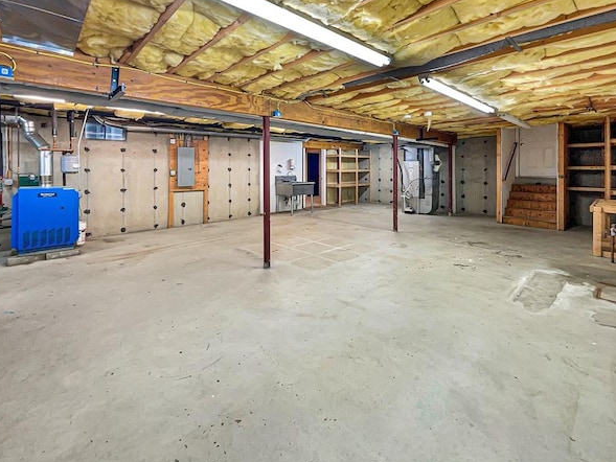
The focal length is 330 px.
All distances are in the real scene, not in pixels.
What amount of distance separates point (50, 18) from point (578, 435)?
3.54m

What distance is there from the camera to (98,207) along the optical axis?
5.99 meters

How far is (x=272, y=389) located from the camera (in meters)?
1.79

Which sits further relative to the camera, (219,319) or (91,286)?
(91,286)

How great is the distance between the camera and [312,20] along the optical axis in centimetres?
220

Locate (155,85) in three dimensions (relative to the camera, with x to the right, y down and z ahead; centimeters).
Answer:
(-153, -146, 329)

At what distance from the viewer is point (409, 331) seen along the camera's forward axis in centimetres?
244

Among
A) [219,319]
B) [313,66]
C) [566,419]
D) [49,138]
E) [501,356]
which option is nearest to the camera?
[566,419]

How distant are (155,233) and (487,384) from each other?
19.6 feet

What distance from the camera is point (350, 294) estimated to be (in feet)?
10.4

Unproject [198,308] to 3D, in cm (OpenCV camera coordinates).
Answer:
(-94, 67, 285)

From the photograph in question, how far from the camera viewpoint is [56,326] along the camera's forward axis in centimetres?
251

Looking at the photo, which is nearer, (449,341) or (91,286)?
(449,341)

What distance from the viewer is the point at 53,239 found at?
4.55 metres

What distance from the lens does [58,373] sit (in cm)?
192

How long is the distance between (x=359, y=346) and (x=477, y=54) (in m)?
2.51

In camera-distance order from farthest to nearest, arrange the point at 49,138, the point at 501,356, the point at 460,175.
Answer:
the point at 460,175
the point at 49,138
the point at 501,356

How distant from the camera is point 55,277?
3686 millimetres

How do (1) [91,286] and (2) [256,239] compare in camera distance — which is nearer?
(1) [91,286]

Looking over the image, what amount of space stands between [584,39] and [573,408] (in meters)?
2.69

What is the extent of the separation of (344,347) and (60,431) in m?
1.54

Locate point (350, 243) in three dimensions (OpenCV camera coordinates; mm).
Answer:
(698, 194, 5451)

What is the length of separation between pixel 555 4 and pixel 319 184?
8850mm
